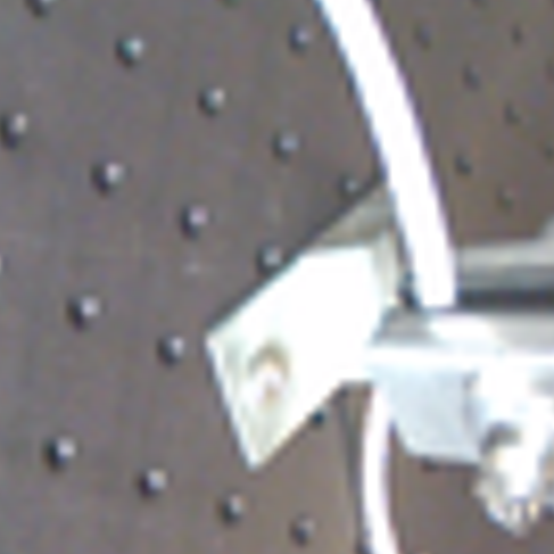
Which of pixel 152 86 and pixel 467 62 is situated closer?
pixel 152 86

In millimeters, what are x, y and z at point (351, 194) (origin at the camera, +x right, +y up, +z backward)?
(21, 18, -250)

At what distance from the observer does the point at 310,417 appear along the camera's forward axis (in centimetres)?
23.5

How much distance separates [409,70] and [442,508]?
10.4cm

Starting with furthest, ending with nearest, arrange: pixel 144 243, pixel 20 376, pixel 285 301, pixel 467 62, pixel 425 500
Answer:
pixel 467 62 > pixel 425 500 > pixel 285 301 > pixel 144 243 > pixel 20 376

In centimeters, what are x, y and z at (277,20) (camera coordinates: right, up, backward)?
(0.0, 5.3, -23.6)

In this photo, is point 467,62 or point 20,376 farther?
point 467,62

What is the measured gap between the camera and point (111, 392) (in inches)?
7.74

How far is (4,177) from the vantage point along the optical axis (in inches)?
7.20

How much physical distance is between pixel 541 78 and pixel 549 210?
0.125 ft

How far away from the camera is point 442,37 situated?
0.282 meters

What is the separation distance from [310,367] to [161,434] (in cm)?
4.7

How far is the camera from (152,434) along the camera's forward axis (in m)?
0.203

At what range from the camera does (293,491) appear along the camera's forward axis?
23.0 cm

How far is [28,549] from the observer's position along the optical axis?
0.594ft

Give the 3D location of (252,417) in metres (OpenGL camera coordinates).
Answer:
(-0.006, -0.027, -0.219)

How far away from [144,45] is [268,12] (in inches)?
1.63

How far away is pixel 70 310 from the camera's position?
7.60 inches

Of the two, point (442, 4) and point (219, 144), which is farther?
point (442, 4)

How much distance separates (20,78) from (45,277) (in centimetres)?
3.4

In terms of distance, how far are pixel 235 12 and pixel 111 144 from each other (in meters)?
0.048

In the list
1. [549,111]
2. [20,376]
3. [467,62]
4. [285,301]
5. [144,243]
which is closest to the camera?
[20,376]

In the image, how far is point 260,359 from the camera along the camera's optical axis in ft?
0.722
